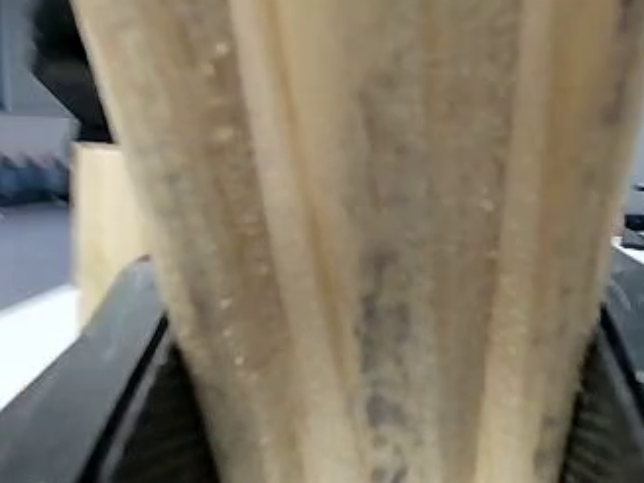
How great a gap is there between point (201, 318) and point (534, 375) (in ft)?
0.11

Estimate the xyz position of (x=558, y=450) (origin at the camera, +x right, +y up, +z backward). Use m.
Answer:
(0.027, -0.024, -0.067)

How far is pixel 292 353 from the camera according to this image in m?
0.06

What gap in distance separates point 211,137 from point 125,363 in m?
0.03

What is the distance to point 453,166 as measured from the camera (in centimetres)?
5.1

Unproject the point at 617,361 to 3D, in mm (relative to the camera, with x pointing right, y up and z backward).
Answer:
(30, -12, -58)

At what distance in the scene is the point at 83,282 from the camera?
0.29 m

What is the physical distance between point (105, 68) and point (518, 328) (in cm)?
4.5

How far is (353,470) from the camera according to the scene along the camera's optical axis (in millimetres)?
69

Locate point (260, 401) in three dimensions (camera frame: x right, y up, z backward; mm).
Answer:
(-6, -17, -65)

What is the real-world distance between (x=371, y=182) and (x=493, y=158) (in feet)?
0.04

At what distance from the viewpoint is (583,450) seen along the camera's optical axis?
0.212 ft

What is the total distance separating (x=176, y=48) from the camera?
0.169ft

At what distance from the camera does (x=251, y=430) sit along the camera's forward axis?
68 millimetres

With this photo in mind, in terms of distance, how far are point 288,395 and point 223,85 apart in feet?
0.11

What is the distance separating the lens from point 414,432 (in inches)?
2.55

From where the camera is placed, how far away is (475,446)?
0.214 feet
